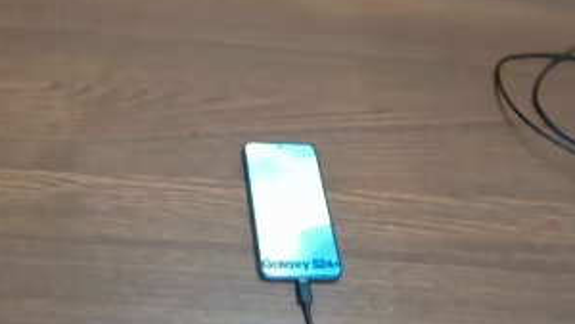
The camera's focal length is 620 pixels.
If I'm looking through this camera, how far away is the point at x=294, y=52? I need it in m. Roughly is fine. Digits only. 0.76
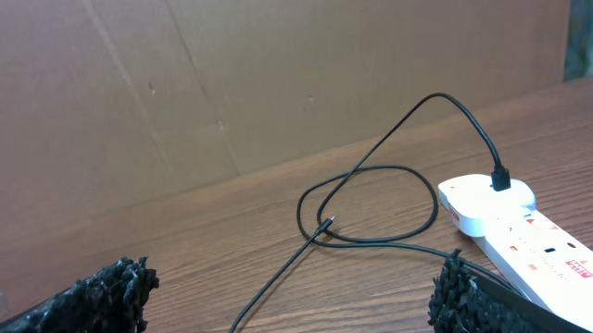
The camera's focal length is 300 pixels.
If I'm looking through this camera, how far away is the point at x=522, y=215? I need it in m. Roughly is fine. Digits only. 0.27
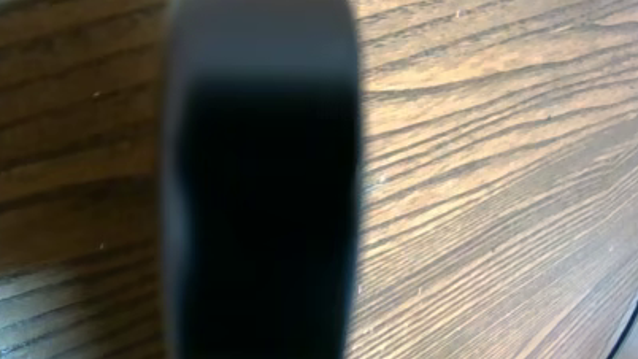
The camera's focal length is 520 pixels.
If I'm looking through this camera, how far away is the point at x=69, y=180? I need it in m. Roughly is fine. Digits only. 0.09
